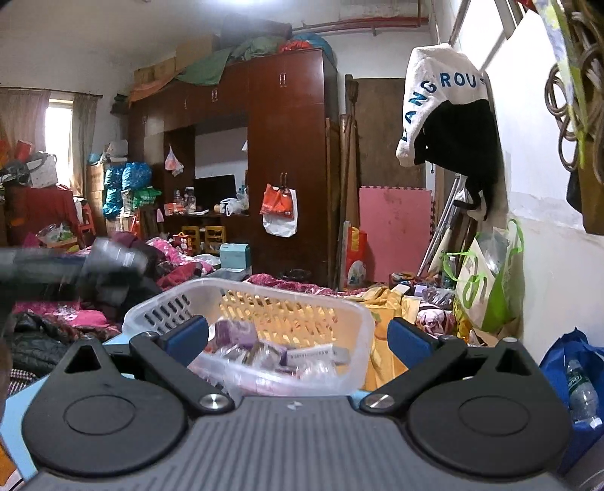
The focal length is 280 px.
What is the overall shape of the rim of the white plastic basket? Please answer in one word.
Rectangular
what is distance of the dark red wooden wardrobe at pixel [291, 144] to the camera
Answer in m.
roughly 2.39 meters
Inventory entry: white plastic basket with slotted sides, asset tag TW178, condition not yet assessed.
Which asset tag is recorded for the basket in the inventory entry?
Asset tag TW178
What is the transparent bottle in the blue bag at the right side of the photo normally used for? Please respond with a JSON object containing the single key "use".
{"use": "holding a drink"}
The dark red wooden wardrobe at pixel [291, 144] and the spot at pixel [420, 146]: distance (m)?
roughly 1.57 meters
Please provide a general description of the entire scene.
The photo shows a cluttered room with a tall dark reddish wooden cabinet along the back and many bags, fabrics and other belongings spread around. A white plastic basket containing assorted small items stands in front of a dark gripper at the bottom of the view. A white and black garment hangs near the wall on the right, and daylight enters through a curtained window on the left.
